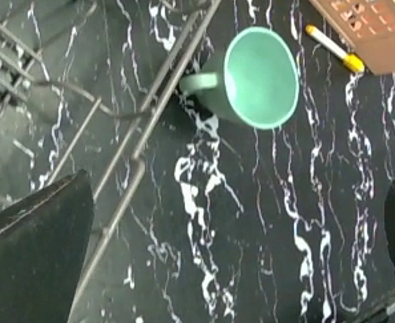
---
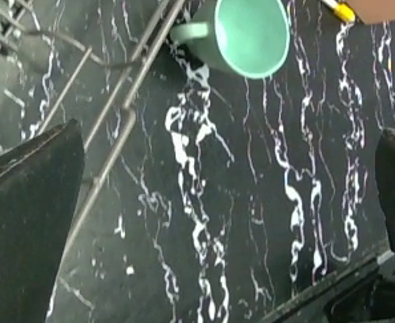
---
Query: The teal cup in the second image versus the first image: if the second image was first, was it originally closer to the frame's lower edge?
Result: No.
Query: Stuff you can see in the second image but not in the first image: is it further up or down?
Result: Down.
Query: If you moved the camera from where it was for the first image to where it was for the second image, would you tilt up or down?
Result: Down.
